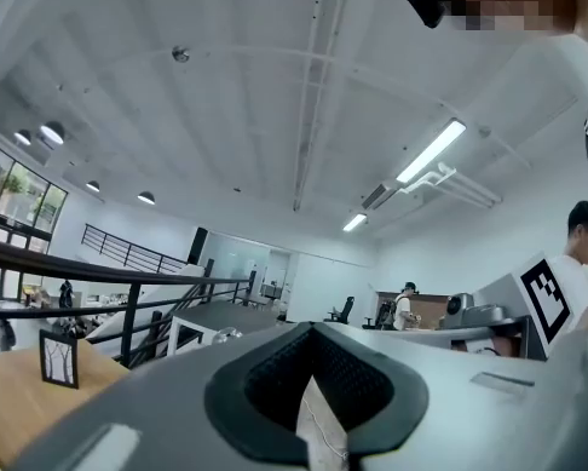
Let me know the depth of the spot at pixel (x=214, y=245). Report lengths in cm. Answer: 569 cm
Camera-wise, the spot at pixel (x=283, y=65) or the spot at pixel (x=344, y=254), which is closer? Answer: the spot at pixel (x=283, y=65)
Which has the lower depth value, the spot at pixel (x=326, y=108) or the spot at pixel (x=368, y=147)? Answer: the spot at pixel (x=326, y=108)
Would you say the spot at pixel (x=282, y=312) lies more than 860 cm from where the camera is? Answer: no
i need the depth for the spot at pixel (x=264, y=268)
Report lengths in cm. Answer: 557 cm
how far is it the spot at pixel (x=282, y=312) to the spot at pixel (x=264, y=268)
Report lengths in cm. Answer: 149 cm
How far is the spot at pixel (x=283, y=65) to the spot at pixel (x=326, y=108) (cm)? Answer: 77 cm
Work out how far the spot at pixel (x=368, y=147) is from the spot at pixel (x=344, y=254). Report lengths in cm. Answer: 349 cm
